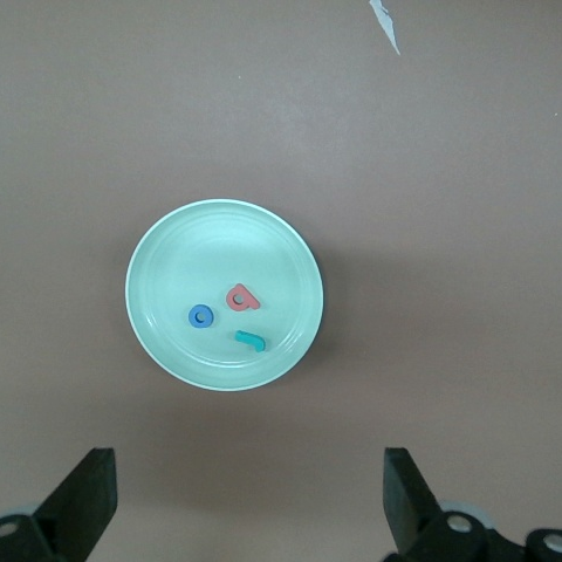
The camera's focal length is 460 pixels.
<question>Which way is the green plate at (214, 245) from the hand, and how far along each of the hand's axes, in mm?</question>
<answer>left 57 / up 77 / forward 309</answer>
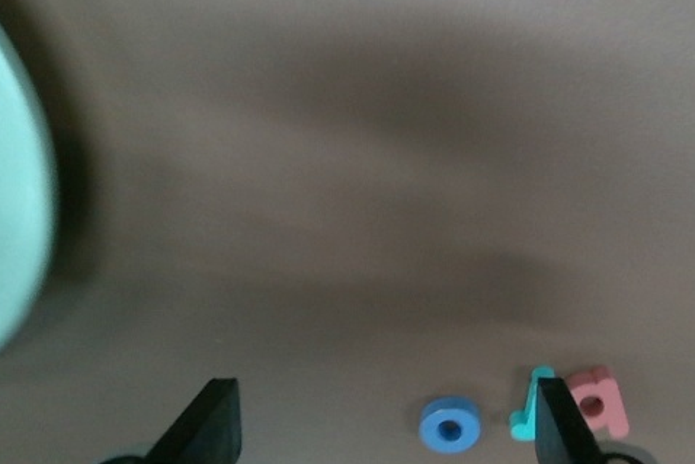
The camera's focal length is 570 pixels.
<question>Which way is the green plate at (3, 153) from the hand, and how far along each of the hand's axes, in mm?</question>
<answer>left 134 / up 69 / forward 34</answer>
